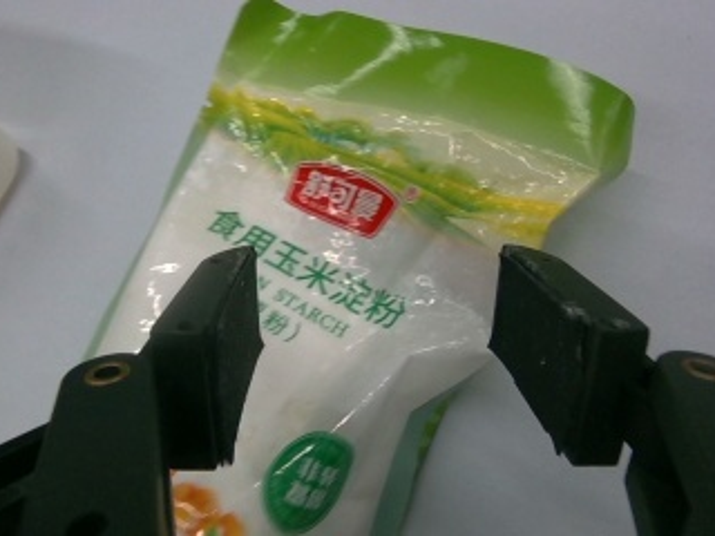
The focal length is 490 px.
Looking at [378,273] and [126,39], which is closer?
[378,273]

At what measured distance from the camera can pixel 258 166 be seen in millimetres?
178

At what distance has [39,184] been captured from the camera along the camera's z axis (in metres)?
0.25

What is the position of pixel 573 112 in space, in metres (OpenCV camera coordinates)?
(0.068, -0.049, 0.155)

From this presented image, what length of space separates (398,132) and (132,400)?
0.13 m

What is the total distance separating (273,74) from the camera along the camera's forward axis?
184 mm

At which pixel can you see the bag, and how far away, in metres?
(358, 224), 0.161 metres

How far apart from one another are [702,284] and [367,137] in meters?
0.11

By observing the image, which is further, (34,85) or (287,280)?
(34,85)

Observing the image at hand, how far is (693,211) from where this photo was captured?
0.15m

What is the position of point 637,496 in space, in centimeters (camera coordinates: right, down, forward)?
(3.8, 3.1, 6.7)

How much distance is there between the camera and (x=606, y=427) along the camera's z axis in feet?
0.24

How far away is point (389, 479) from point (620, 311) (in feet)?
0.32

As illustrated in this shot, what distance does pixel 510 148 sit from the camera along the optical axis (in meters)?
0.16

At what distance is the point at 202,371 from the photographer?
0.07 meters

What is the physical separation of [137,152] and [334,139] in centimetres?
11.8

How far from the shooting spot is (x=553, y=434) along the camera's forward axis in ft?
0.27

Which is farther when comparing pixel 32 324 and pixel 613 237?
pixel 32 324
